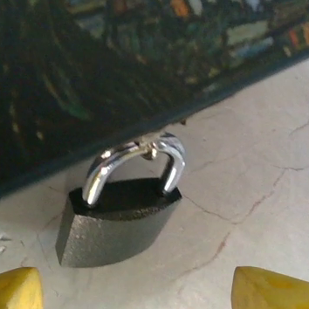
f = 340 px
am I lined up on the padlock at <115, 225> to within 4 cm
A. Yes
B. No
A

